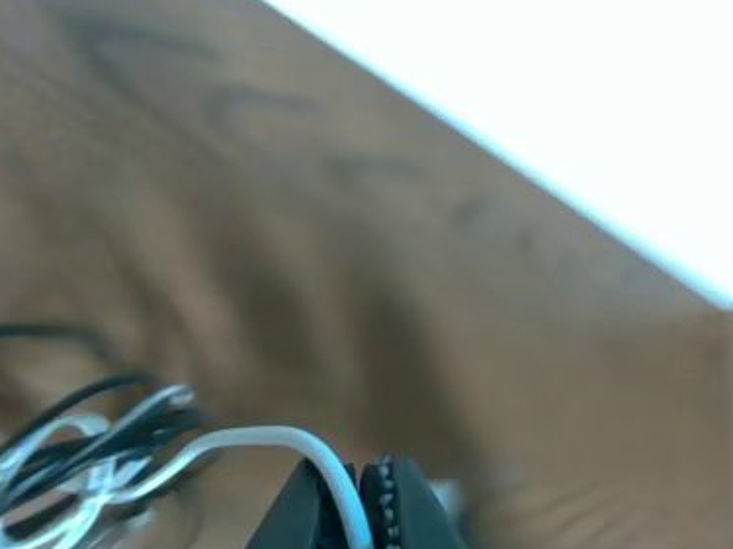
z offset the spot at pixel x=272, y=473 from the spot at pixel x=38, y=145	6 cm
farther one between the spot at pixel x=366, y=28 and the spot at pixel x=133, y=215	the spot at pixel x=366, y=28
farther of the spot at pixel x=100, y=34 and the spot at pixel x=329, y=415	the spot at pixel x=329, y=415
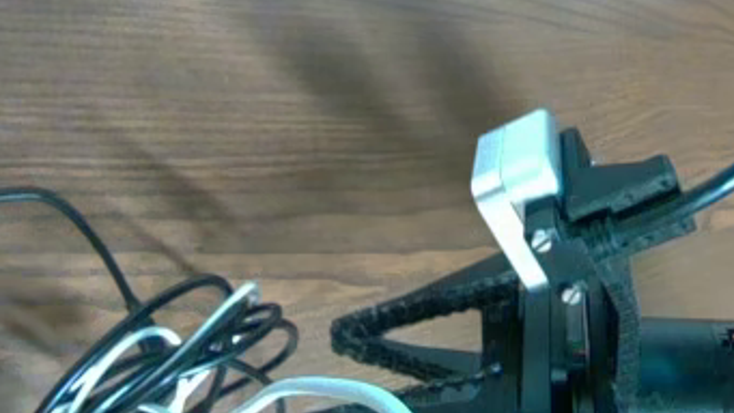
z offset the spot at pixel x=659, y=295 from the spot at pixel x=248, y=183	16 cm
farther one between the spot at pixel x=485, y=233 and the spot at pixel x=362, y=315	the spot at pixel x=485, y=233
farther of the spot at pixel x=640, y=7 and the spot at pixel x=347, y=190	the spot at pixel x=640, y=7
